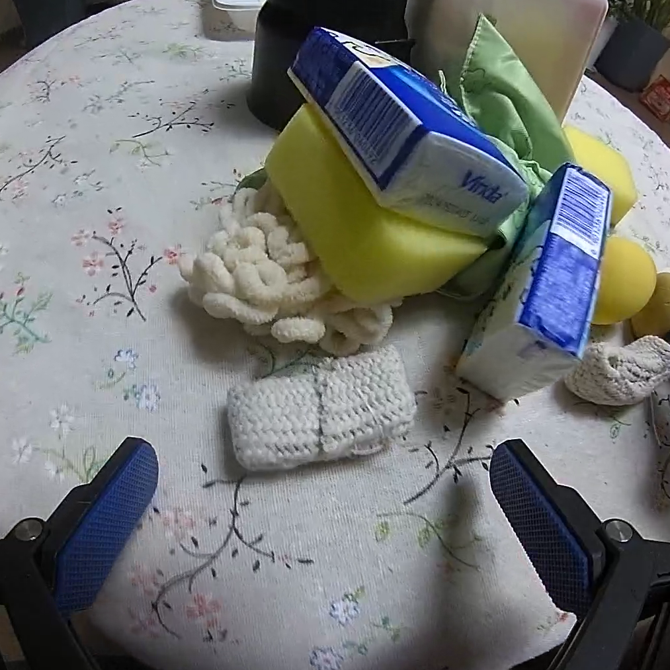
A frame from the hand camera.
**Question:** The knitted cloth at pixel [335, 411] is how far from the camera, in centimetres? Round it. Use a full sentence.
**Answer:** The knitted cloth at pixel [335, 411] appears at a camera distance of 11cm.

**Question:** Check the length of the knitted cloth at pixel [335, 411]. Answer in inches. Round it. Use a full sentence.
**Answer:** At its longest, the knitted cloth at pixel [335, 411] measures roughly 2in.

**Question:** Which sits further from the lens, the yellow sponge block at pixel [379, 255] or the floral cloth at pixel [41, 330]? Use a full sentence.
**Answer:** Seen from the camera, of the floral cloth at pixel [41, 330] and the yellow sponge block at pixel [379, 255] the further one is the floral cloth.

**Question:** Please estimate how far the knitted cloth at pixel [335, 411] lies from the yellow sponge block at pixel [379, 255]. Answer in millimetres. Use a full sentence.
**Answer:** The actual distance between the knitted cloth at pixel [335, 411] and the yellow sponge block at pixel [379, 255] is close to 42mm.

